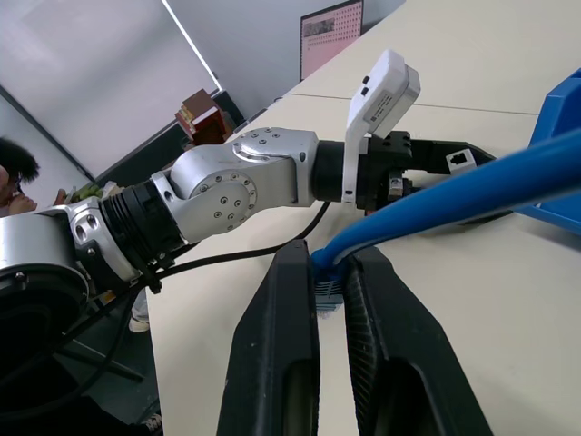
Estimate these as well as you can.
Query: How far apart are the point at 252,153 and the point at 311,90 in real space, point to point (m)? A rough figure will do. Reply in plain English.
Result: Best guess: 0.48 meters.
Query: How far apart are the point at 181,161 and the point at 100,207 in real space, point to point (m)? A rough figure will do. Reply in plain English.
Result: Best guess: 0.06 meters.
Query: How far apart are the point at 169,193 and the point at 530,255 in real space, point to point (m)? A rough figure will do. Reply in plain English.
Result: Best guess: 0.24 meters.
